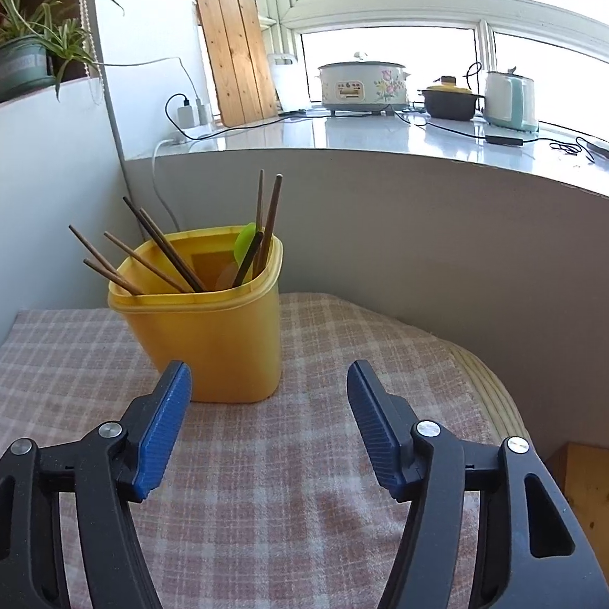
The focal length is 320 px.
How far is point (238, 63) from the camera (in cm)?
76.4
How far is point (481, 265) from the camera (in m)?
0.323
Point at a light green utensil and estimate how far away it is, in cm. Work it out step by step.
Location: (244, 238)
Endpoints: (235, 260), (251, 222)
Span in pixels = √((251 − 235)² + (260 − 222)²) = 41 px
True span ≈ 3.8 cm
Distance = focal length × true span / span in pixels = 320 × 3.8 / 41 = 29.7 cm
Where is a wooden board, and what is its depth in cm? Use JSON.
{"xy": [259, 63], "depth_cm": 83.4}
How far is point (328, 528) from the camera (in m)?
0.182
